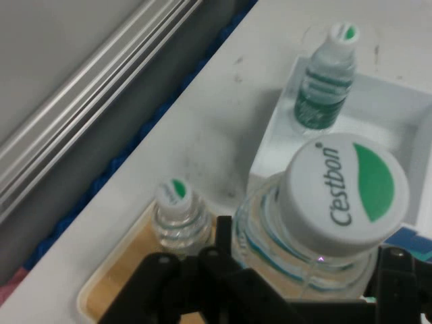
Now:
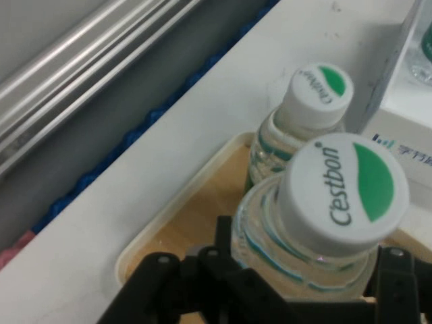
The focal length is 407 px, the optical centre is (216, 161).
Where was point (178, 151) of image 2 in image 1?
[121, 207]
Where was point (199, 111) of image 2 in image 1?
[136, 174]
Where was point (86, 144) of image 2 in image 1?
[59, 195]
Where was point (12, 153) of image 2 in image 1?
[1, 216]
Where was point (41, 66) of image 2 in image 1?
[16, 146]
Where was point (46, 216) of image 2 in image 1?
[33, 255]
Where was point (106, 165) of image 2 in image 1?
[78, 208]
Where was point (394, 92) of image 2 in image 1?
[279, 146]
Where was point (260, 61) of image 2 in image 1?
[181, 129]
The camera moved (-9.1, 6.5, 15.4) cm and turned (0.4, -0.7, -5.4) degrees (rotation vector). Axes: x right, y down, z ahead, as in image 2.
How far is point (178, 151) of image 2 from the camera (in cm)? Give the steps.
In image 1: (121, 207)
Lens distortion: small
Corrected for the turn = (121, 207) rotated by (-0.4, 0.7, 5.4) degrees = (122, 201)
Shift in x = 122 - 178 = -56 px
Pixels from centre = 122 - 216 = -94 px
Depth = (focal length * move right - pixels from centre * move ahead) / shift = (407 * (-9.1) - (-94) * 15.4) / (-56) = (-3703.7 - (-1447.6)) / (-56) = -2256.1 / (-56) = 40.3 cm
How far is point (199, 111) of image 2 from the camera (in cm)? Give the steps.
In image 1: (136, 174)
Lens distortion: small
Corrected for the turn = (136, 174) rotated by (-0.4, 0.7, 5.4) degrees = (140, 169)
Shift in x = 140 - 199 = -59 px
Pixels from centre = 140 - 216 = -76 px
Depth = (focal length * move right - pixels from centre * move ahead) / shift = (407 * (-9.1) - (-76) * 15.4) / (-59) = (-3703.7 - (-1170.4)) / (-59) = -2533.3 / (-59) = 42.9 cm
